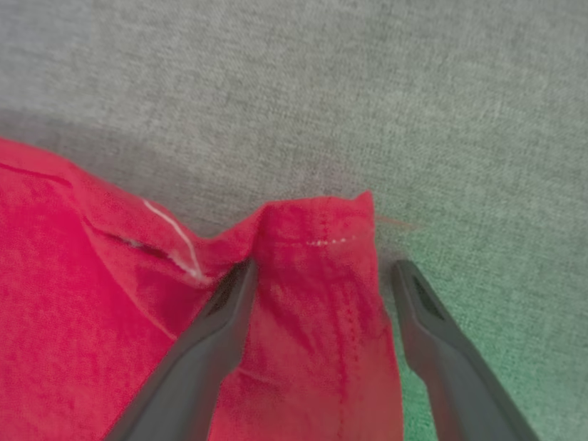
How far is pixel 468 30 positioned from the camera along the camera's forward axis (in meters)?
0.099

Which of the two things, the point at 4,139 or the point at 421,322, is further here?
the point at 4,139

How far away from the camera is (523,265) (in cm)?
9.6

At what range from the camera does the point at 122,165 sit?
0.336ft

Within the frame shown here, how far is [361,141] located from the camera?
99 mm

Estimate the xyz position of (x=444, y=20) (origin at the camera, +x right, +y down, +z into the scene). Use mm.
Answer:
(45, -60, 99)

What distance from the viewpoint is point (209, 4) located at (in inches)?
4.03

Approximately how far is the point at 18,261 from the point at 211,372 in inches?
2.75

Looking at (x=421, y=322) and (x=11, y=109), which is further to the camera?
(x=11, y=109)

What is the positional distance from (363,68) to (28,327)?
11.9 cm

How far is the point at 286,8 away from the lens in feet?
0.332

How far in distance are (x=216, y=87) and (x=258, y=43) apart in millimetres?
18

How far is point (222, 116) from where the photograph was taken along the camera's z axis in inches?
3.97

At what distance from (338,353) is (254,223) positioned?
41 millimetres

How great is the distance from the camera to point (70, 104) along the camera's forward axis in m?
0.104

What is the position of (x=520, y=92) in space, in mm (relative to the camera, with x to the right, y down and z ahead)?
(67, -38, 97)

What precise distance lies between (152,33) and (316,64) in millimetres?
49

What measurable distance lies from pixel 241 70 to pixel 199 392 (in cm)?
8.3

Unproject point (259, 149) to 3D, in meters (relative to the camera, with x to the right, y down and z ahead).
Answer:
(-0.010, -0.020, 0.100)

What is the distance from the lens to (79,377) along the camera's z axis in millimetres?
100
